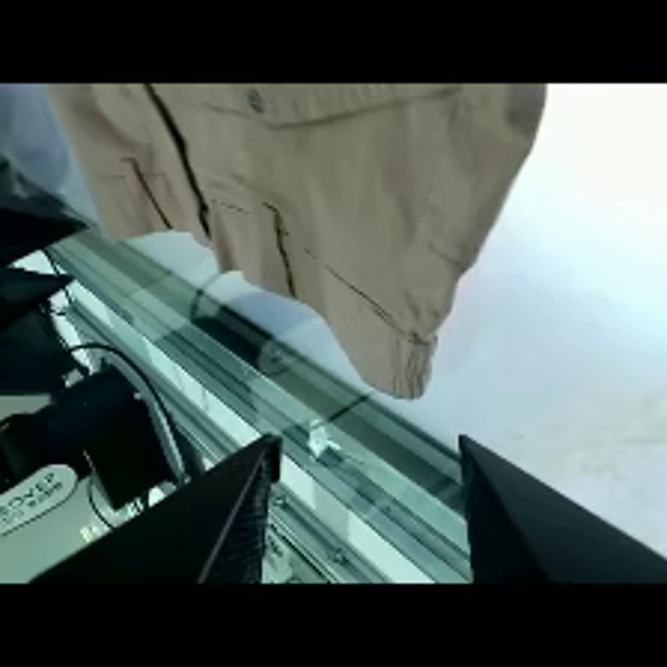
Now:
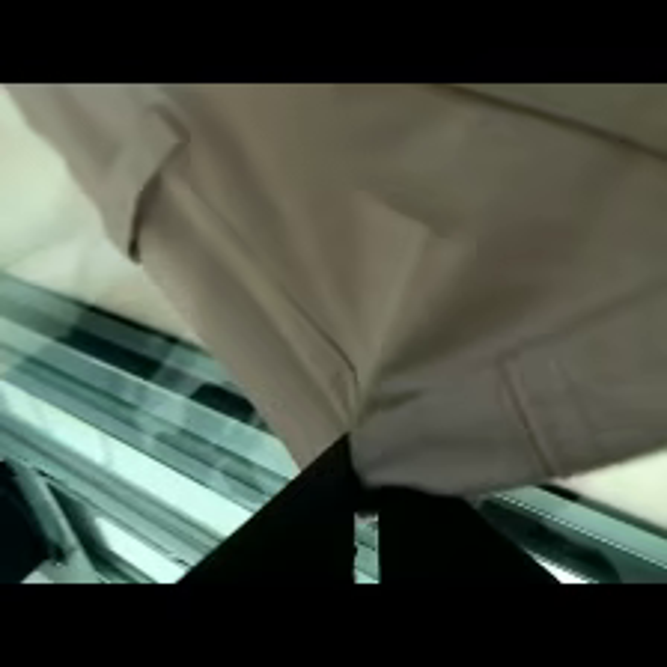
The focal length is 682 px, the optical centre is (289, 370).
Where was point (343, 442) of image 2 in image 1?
on the gripper
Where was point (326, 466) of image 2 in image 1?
on the gripper
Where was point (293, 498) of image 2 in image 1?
on the gripper
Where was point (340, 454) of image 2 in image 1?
on the gripper
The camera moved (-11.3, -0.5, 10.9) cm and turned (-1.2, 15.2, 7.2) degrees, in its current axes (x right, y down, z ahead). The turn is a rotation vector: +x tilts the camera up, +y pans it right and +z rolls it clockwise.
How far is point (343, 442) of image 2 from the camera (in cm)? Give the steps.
Match in image 1: it moves with the camera, so can't triangulate
Depth ≈ 16.0 cm
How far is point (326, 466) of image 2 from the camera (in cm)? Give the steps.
Match in image 1: it moves with the camera, so can't triangulate
Depth ≈ 14.4 cm
